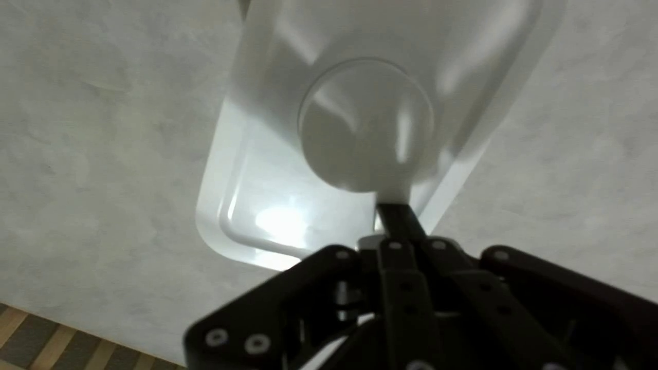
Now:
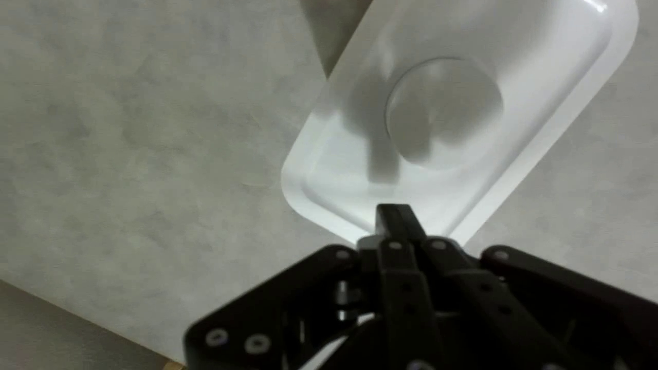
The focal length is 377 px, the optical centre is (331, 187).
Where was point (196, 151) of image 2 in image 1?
[12, 30]
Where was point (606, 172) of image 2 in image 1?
[510, 106]
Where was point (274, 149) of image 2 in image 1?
[130, 40]
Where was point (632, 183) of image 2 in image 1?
[532, 120]
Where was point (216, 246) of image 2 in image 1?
[58, 167]
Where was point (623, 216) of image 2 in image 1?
[519, 155]
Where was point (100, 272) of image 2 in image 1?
out of view
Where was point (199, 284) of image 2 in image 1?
[39, 216]
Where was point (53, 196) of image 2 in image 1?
out of view
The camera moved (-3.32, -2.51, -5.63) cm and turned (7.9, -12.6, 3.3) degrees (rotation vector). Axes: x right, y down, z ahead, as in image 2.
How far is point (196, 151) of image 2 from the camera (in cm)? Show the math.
Same point in image 1: (12, 30)
Lens distortion: small
Corrected for the turn = (12, 30) rotated by (-7.9, 12.6, -3.3) degrees = (137, 118)
Parallax in x = 137 - 196 = -59 px
Pixels from centre = 137 - 331 = -194 px
Depth = (focal length * move right - pixels from centre * move ahead) / parallax = (377 * (-3.32) - (-194) * (-5.63)) / (-59) = (-1251.64 - 1092.22) / (-59) = -2343.86 / (-59) = 39.7 cm
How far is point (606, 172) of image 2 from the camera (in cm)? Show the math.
Same point in image 1: (510, 106)
Lens distortion: small
Corrected for the turn = (510, 106) rotated by (-7.9, 12.6, -3.3) degrees = (615, 138)
Parallax in y = 138 - 172 = -34 px
Pixels from centre = 138 - 187 = -49 px
Depth = (focal length * move down - pixels from centre * move ahead) / parallax = (377 * (-2.51) - (-49) * (-5.63)) / (-34) = (-946.27 - 275.87) / (-34) = -1222.14 / (-34) = 35.9 cm
